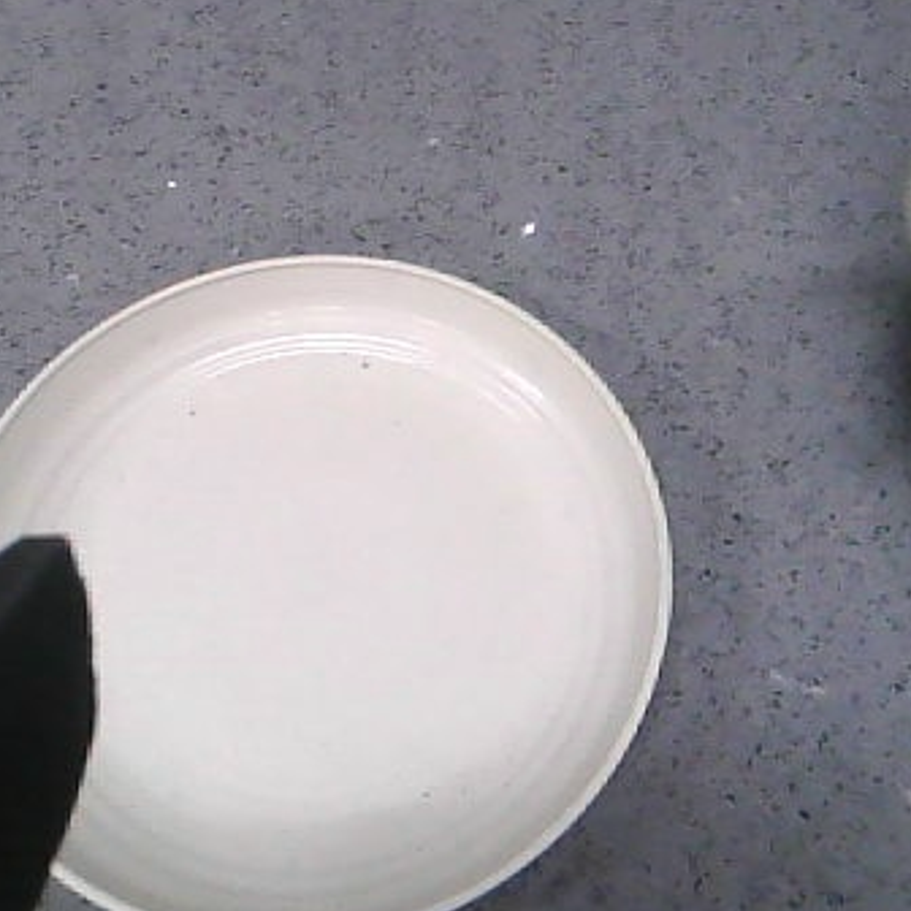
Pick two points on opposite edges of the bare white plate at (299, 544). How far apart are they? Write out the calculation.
Actual size ≈ 19.3 cm
Endpoints: (187, 284), (456, 906)
Apparent size = √((456 - 187)² + (906 - 284)²) = 678 px
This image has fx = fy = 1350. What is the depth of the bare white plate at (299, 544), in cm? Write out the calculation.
Distance from the camera = focal length · actual size / apparent size = 1350 · 19.3 / 678 = 38.4 cm
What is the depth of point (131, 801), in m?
0.337
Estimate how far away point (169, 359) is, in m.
0.408
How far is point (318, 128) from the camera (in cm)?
49.0
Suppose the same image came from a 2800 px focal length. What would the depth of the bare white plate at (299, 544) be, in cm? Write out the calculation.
Distance from the camera = focal length · actual size / apparent size = 2800 · 19.3 / 678 = 79.7 cm
